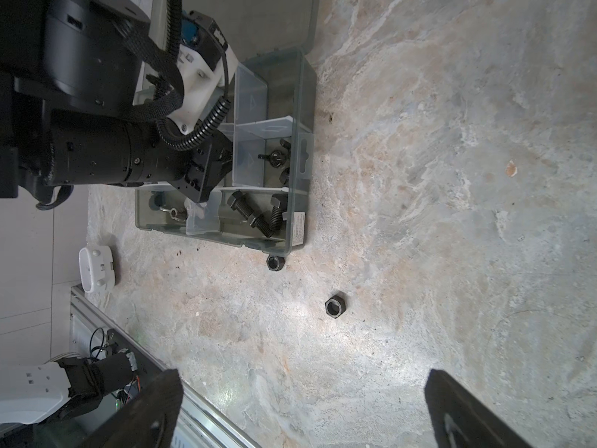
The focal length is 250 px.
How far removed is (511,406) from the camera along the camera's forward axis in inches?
8.11

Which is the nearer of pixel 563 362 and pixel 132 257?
pixel 563 362

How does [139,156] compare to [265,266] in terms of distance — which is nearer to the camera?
[139,156]

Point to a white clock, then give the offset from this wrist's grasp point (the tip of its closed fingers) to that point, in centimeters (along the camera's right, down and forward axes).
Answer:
[97,270], offset (-40.5, 3.1, 41.5)

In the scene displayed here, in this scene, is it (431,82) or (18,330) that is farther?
(18,330)

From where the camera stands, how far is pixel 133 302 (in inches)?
20.45

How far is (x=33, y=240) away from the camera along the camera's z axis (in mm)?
591

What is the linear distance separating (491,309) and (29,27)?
0.37 metres

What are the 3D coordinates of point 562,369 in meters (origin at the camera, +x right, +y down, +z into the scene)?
(0.213, 0.109, 0.191)

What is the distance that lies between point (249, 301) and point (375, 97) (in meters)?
0.29

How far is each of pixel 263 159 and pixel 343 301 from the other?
19.1 cm

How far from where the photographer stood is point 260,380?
0.35 m

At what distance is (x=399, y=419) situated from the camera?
25.3 cm

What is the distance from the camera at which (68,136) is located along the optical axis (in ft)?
0.62

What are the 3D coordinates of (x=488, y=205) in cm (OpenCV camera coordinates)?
(16.5, -1.4, 21.7)

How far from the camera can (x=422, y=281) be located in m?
0.24

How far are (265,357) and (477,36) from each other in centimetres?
40.1

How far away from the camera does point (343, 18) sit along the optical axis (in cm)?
28.3
